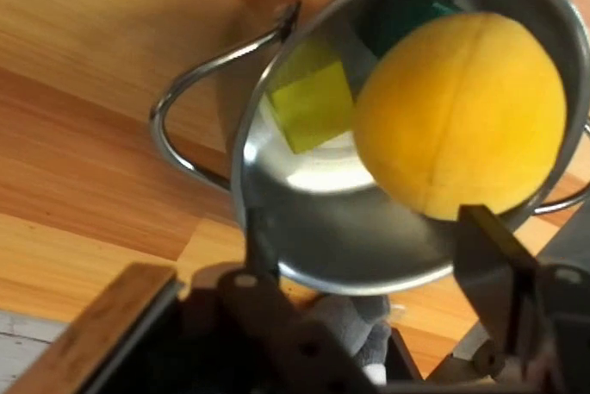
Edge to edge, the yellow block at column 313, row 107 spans 0.03 m.
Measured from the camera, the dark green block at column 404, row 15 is 0.24 m away.
